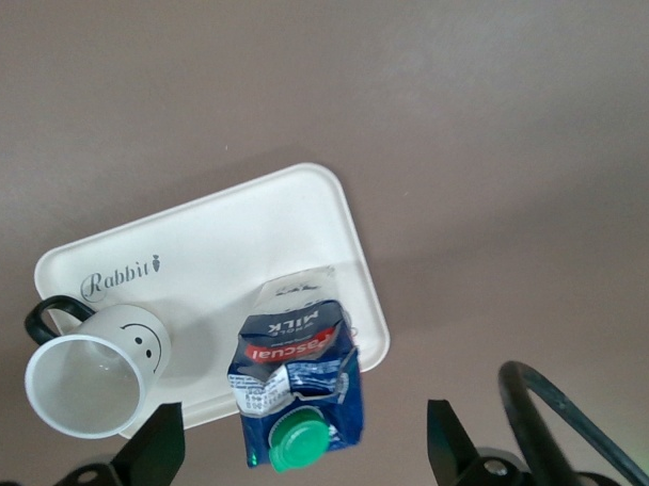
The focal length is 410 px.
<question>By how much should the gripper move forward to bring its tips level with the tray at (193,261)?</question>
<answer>23.8 cm</answer>
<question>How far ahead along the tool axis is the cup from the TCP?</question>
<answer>21.9 cm</answer>
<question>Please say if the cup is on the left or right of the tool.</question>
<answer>left</answer>
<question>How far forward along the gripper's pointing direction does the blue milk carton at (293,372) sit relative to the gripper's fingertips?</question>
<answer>5.8 cm</answer>
